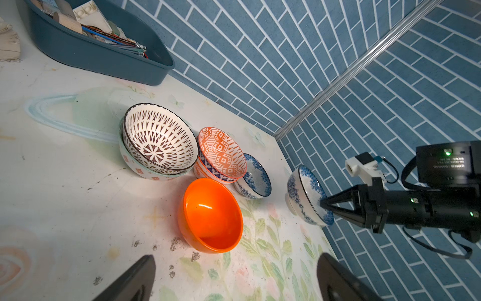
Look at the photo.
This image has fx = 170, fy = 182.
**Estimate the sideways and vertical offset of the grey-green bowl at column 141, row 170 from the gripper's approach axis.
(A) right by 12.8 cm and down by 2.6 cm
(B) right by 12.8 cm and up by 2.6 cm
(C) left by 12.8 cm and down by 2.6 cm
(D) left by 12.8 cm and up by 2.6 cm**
(C)

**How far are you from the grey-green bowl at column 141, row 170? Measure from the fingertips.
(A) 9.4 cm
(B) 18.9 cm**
(B)

